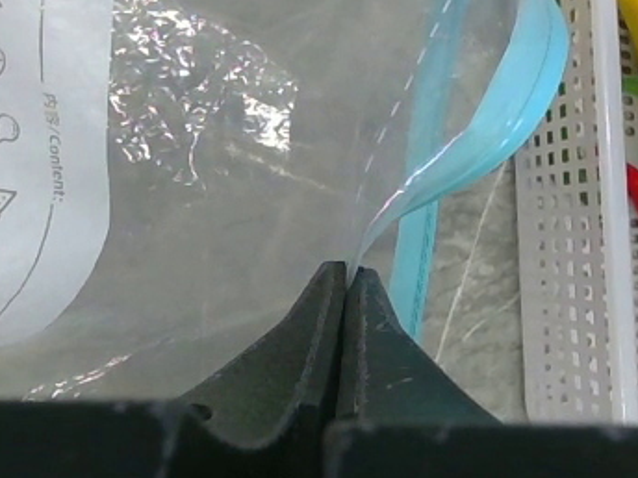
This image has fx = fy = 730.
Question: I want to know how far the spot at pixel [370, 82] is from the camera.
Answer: about 31.9 centimetres

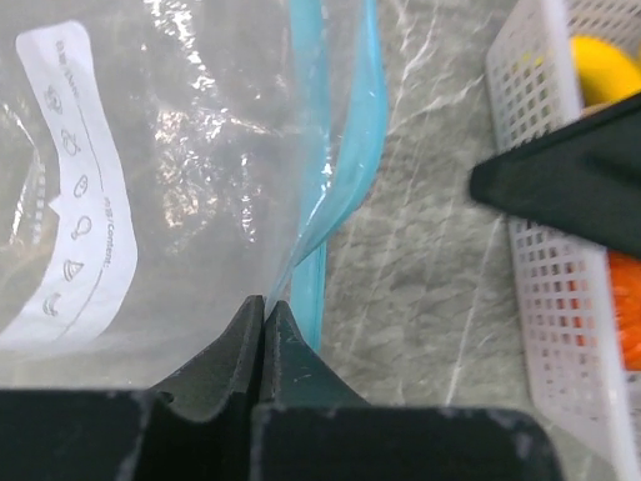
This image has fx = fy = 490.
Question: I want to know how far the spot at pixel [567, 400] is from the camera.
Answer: about 30.3 centimetres

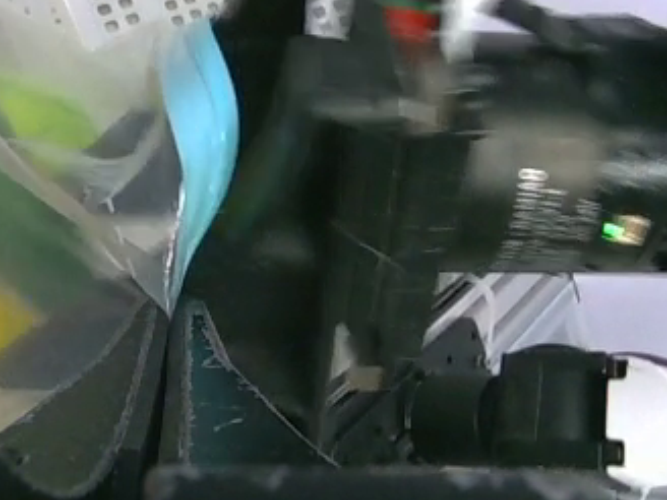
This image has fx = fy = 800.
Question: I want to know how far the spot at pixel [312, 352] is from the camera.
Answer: about 17.7 centimetres

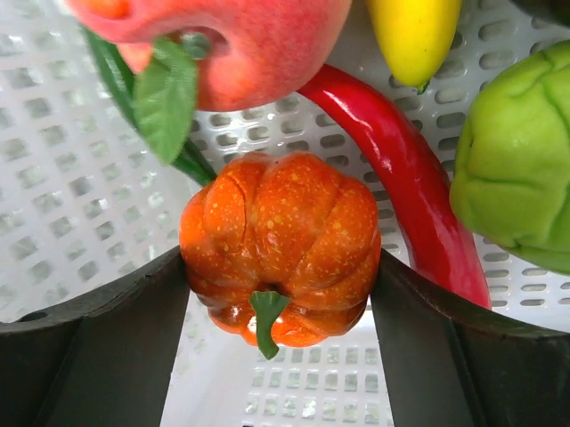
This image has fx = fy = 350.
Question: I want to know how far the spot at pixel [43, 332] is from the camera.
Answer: about 6.0 centimetres

